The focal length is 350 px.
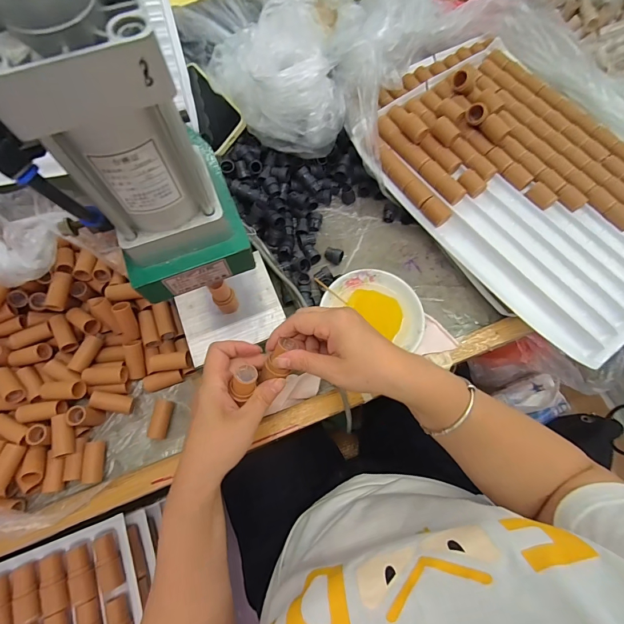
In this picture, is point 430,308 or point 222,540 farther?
point 430,308

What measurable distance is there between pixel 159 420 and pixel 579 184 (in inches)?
24.76

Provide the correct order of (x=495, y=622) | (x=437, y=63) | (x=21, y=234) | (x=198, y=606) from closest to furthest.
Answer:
(x=495, y=622)
(x=198, y=606)
(x=21, y=234)
(x=437, y=63)

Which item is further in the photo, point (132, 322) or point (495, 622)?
point (132, 322)

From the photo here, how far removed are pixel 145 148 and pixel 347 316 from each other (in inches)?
7.41

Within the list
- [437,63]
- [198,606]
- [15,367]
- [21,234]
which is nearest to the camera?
[198,606]

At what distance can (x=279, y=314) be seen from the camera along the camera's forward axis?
43.4 centimetres

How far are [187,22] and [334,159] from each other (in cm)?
30.5

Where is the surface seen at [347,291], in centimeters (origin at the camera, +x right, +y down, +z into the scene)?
(5.0, -2.8, 48.8)

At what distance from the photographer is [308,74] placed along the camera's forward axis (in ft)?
1.364

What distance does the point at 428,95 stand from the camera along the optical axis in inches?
20.76

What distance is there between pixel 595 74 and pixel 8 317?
35.51 inches

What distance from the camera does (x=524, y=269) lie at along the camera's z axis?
17.55 inches

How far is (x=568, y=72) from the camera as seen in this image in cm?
55.4

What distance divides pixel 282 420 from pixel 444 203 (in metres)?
0.352

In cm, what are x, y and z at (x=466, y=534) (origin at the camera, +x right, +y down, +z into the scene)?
(10.5, 15.2, 23.9)

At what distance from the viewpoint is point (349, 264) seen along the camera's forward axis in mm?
518

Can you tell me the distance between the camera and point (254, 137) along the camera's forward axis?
51.8 cm

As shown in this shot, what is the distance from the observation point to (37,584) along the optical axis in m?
0.397

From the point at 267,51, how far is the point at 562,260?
0.444 meters

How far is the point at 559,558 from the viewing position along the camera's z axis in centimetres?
20.2

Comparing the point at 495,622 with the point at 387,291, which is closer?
the point at 495,622

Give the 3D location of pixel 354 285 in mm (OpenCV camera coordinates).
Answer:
(59, -37, 490)
